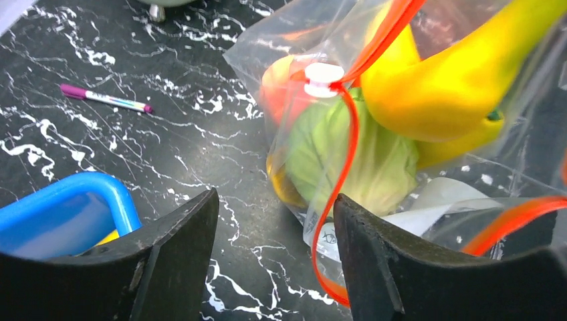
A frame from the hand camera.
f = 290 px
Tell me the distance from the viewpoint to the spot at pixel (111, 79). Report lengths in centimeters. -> about 42.6 cm
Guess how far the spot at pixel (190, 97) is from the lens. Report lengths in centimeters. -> about 41.2 cm
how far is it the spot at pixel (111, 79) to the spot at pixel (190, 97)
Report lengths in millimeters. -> about 126 mm
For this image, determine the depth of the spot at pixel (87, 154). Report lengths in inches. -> about 15.2 in
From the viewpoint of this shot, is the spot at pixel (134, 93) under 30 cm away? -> no
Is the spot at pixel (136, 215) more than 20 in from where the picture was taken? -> no
